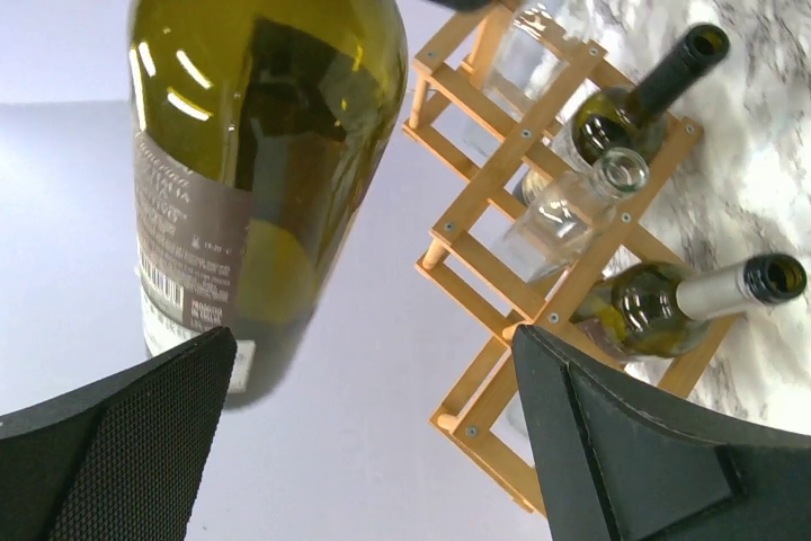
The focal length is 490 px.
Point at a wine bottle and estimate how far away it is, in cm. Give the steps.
Pixel: (569, 214)
Edges: (547, 186), (599, 234)
Size in pixels = sqrt((599 - 547)^2 + (234 - 186)^2) = 71 px
Physical size: about 5.2 cm
Depth = focal length * physical size / size in pixels = 490 * 5.2 / 71 = 35.9 cm
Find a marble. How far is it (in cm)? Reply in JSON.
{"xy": [768, 191], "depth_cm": 35.1}
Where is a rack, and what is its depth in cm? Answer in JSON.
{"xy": [482, 391], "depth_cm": 34.6}
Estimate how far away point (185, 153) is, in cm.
12.5
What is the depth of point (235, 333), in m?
0.179
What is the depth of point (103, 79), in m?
0.723
